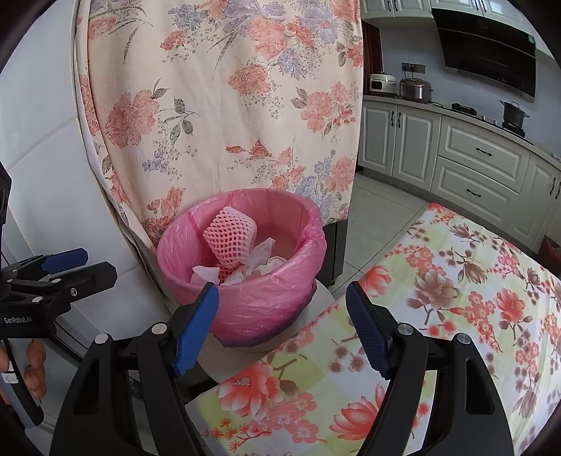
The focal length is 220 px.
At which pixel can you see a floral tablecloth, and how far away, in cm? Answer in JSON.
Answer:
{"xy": [438, 315], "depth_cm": 22.0}

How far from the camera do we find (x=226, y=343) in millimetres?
266

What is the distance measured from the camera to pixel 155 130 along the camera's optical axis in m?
0.285

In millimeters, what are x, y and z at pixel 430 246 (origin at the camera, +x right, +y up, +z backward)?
(265, -26, -321)

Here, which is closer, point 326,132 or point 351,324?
point 351,324

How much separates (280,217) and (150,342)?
34.7cm

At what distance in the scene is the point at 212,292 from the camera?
0.106 metres

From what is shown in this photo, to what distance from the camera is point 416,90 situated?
118.3cm

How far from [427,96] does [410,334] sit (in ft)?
6.538

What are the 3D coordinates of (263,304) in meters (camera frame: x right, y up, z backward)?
(-0.022, -0.084, -0.240)

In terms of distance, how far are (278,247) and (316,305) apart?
0.463ft

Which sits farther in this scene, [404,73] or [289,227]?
[404,73]

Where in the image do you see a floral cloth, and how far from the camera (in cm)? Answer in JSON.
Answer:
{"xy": [224, 105], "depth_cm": 35.4}

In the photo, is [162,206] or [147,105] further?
[162,206]

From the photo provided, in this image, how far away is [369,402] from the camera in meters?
0.160

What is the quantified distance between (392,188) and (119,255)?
6.386 feet

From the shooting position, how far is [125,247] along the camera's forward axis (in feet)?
1.077

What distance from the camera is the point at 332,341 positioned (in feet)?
0.750

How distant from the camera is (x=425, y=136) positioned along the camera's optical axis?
4.102ft
